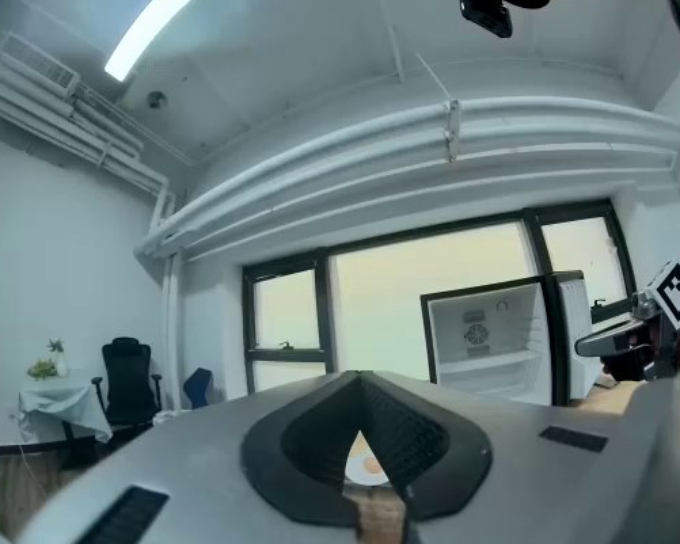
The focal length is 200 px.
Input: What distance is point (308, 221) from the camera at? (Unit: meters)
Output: 1.534 m from the camera.
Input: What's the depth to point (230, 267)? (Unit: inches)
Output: Somewhere near 74.6 in.
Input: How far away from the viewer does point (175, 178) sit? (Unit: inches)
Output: Its depth is about 80.1 in.
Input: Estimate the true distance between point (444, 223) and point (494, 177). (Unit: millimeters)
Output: Looks like 478 mm.
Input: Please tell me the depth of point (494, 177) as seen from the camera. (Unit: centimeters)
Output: Approximately 105.7 cm.
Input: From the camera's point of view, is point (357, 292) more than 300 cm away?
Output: no
